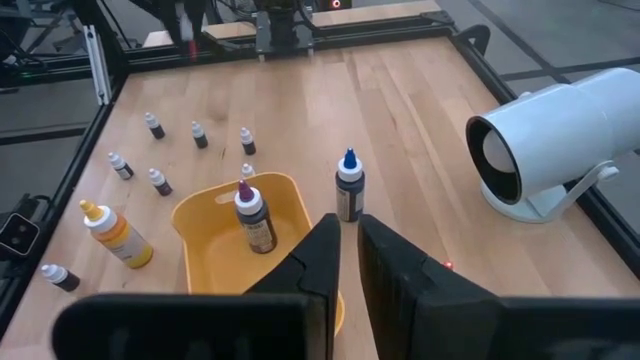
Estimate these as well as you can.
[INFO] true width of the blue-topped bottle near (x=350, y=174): 33 mm
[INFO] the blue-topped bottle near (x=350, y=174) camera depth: 365 mm
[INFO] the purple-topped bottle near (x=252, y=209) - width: 33 mm
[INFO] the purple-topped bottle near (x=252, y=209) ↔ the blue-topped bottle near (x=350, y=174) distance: 114 mm
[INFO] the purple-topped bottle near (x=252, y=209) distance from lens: 341 mm
